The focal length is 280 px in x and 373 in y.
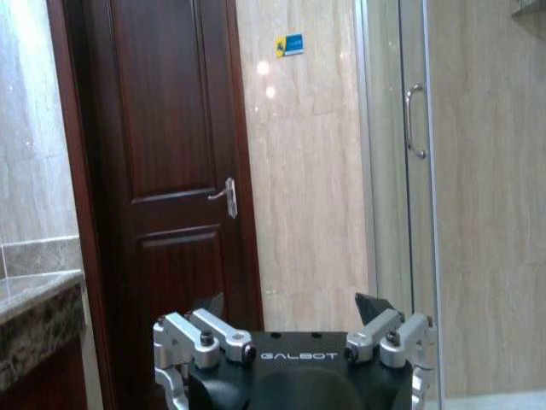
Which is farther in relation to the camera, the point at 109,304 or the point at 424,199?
the point at 109,304

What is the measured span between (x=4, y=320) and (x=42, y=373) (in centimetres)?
29.6

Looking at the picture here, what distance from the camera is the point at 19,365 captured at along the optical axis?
1028 millimetres

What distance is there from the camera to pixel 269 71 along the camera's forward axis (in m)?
1.29

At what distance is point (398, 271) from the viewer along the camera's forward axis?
4.153ft

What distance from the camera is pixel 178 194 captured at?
4.702 ft

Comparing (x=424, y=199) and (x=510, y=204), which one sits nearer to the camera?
(x=424, y=199)

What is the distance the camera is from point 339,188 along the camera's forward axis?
51.64 inches

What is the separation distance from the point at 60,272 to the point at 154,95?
822 millimetres

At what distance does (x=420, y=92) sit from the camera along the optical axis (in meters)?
0.83

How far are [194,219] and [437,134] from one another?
1.22 meters

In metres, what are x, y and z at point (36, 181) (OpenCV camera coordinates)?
(-1.206, -0.106, 1.376)

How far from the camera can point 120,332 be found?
1479 millimetres

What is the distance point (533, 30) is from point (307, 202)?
1151 mm

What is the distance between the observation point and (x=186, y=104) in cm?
139.8

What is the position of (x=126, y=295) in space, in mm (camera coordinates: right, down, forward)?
(-807, 344, 1481)

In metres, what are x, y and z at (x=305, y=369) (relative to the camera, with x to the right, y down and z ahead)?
(0.013, 0.053, 0.122)

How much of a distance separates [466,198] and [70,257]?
6.386 ft

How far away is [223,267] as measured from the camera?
57.31 inches

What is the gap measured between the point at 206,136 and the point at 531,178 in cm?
155.2
